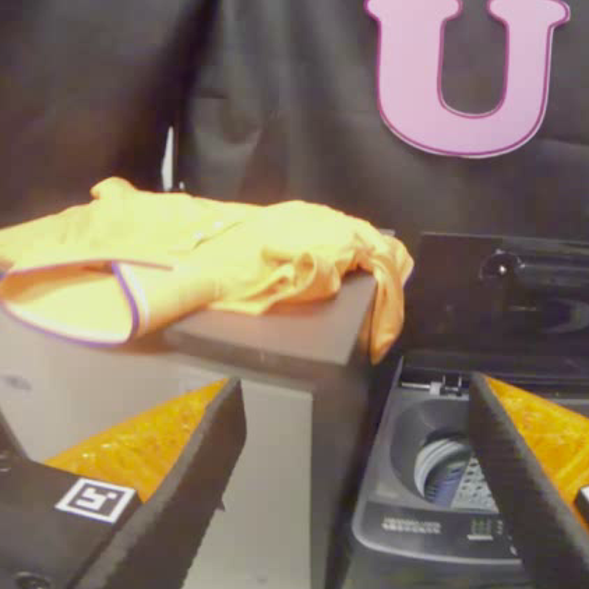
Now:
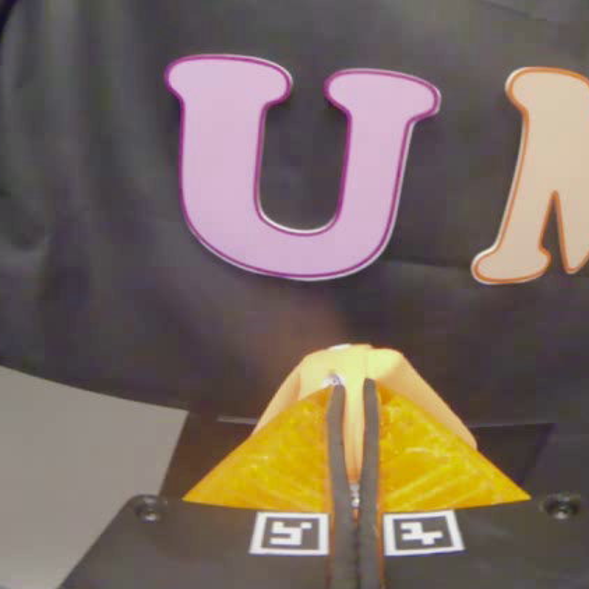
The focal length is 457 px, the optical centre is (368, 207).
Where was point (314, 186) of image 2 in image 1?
[482, 80]
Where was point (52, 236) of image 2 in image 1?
[262, 131]
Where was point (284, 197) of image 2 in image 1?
[460, 88]
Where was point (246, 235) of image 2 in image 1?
[430, 121]
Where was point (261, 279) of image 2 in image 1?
[441, 160]
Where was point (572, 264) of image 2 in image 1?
out of view
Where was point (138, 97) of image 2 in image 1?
[336, 25]
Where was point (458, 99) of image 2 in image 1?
[582, 13]
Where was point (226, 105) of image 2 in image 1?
[414, 21]
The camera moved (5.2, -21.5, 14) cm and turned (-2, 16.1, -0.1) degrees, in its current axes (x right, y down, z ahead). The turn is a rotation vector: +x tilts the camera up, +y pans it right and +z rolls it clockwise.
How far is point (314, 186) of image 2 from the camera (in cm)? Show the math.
Match in image 1: (482, 80)
Lens distortion: too large to triangulate
Depth ~ 52.7 cm
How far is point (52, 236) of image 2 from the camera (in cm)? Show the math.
Match in image 1: (262, 131)
Lens distortion: too large to triangulate
Depth ~ 51.8 cm
